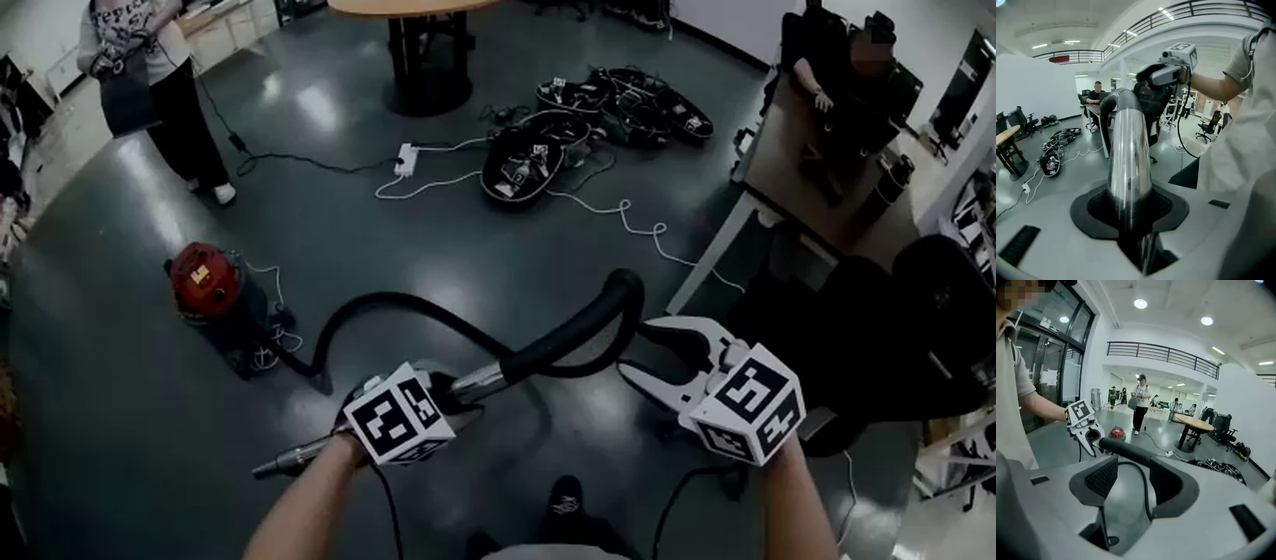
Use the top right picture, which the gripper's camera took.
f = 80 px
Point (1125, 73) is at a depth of 109.0 in.
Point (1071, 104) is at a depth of 109.2 in.
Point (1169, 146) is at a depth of 67.5 in.
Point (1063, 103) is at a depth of 98.2 in.
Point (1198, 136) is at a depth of 108.5 in.
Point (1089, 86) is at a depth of 170.9 in.
